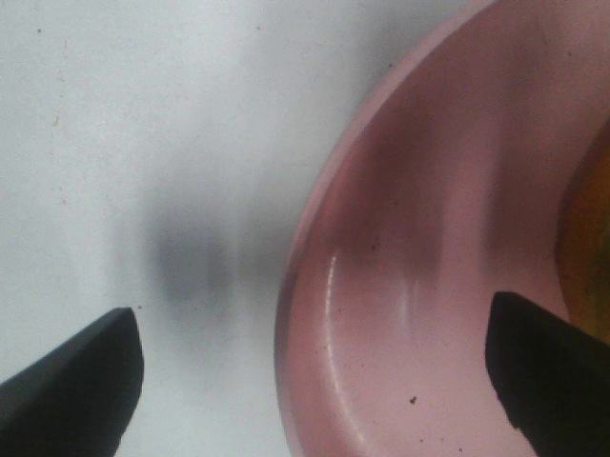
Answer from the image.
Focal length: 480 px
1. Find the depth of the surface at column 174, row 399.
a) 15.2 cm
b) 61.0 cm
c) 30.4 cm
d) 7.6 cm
a) 15.2 cm
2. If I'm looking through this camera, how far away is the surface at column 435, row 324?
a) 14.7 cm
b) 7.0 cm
a) 14.7 cm
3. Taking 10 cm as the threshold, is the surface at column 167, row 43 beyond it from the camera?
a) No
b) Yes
b) Yes
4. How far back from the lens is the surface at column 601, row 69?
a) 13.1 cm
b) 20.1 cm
a) 13.1 cm
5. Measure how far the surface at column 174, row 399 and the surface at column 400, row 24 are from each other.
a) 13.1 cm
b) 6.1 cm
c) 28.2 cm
a) 13.1 cm
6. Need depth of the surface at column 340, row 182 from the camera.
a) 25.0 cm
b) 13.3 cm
b) 13.3 cm
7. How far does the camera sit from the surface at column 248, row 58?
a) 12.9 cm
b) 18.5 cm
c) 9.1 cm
a) 12.9 cm
